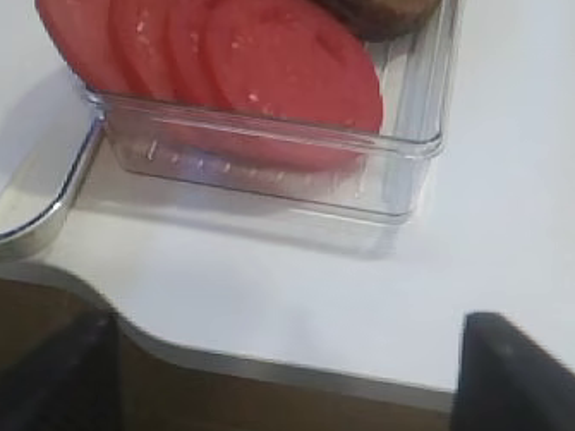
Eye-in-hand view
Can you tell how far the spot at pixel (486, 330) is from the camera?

The depth of the spot at pixel (486, 330) is 11.8 cm.

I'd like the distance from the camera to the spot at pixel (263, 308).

The range from the camera to the spot at pixel (263, 308) is 30.8 cm.

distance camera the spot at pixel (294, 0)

From the lens, the spot at pixel (294, 0) is about 35.1 cm away.

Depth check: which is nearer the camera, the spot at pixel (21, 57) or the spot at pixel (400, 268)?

Of the two, the spot at pixel (21, 57) and the spot at pixel (400, 268), the one nearest the camera is the spot at pixel (400, 268).

